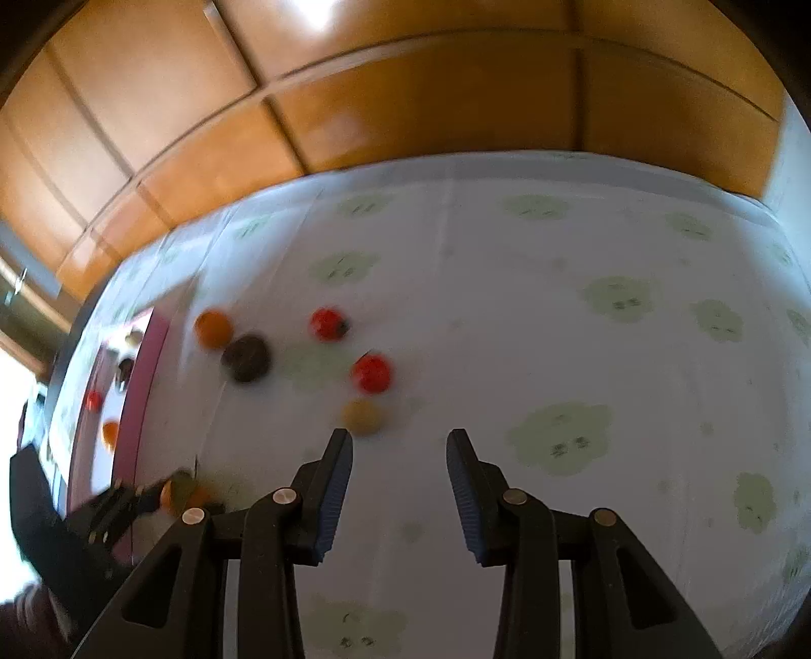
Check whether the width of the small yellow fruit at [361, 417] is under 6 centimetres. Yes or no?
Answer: yes
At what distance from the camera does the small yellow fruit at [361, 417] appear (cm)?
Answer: Maybe 18.0 centimetres.
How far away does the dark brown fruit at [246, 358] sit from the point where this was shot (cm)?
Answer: Depth: 21.9 centimetres.
